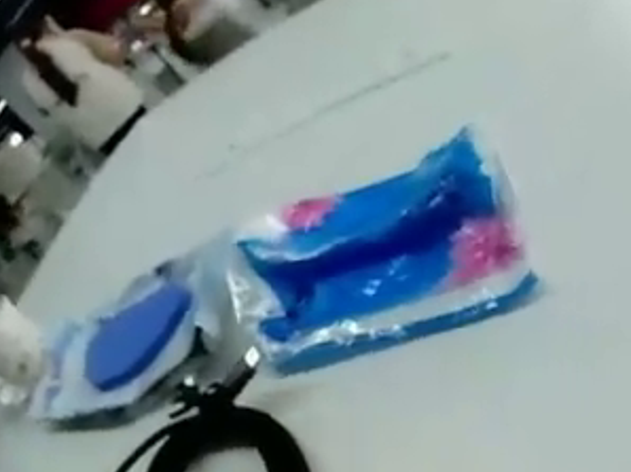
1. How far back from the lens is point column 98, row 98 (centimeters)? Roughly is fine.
186 cm
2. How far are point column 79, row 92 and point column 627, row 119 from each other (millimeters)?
2125 mm
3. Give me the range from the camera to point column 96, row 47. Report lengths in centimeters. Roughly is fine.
186 cm
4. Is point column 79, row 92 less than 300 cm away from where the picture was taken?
yes
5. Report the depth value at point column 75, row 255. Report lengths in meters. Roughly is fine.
0.58 m
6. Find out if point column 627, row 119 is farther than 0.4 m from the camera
no
